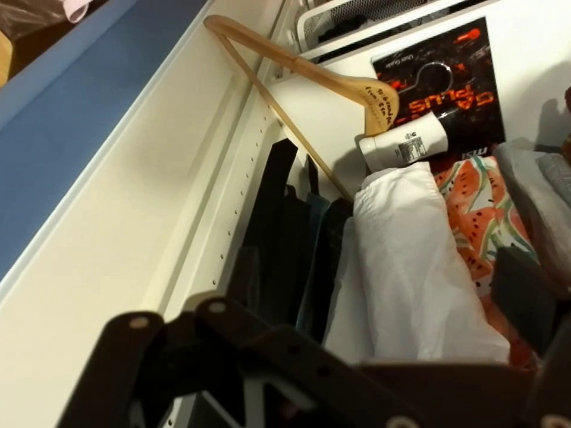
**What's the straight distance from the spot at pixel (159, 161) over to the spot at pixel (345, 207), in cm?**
36.2 cm

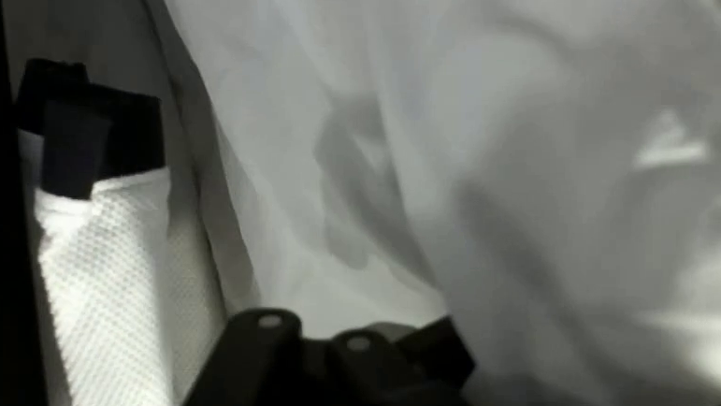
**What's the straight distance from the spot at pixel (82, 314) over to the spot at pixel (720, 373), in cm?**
19.2 cm

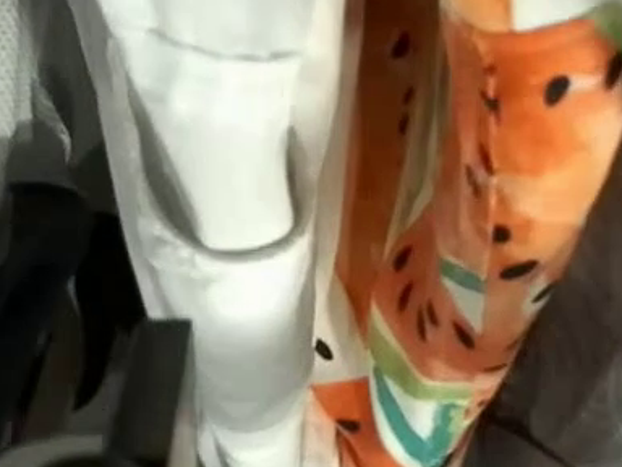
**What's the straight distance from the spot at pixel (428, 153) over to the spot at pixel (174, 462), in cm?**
12.4 cm

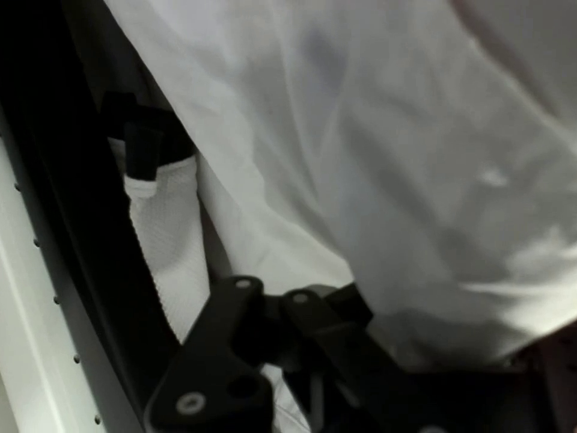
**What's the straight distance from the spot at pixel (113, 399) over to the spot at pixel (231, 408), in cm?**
17.7 cm

